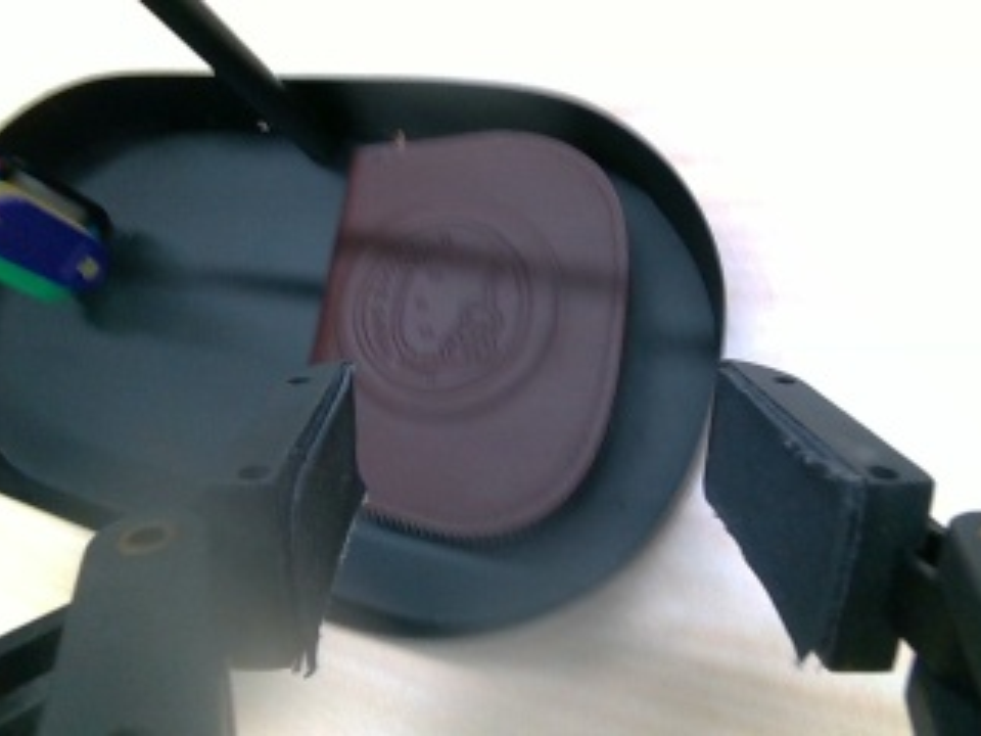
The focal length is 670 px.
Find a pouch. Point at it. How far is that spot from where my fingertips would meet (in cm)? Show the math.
Where the fingertips would meet: pixel (526, 406), depth ≈ 11.2 cm
Pouch: pixel (485, 305), depth ≈ 17.8 cm
Ahead = object depth - fingertip depth = 17.8 - 11.2 = 6.6 cm
Right of the fingertips ≈ -0.6 cm
Down from the fingertips ≈ -2.3 cm
Distance = √(ahead² + right² + down²) = √(6.6² + (-0.6)² + (-2.3)²) = 7.0 cm
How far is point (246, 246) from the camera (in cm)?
23.9
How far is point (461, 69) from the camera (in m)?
0.23
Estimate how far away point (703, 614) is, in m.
0.16
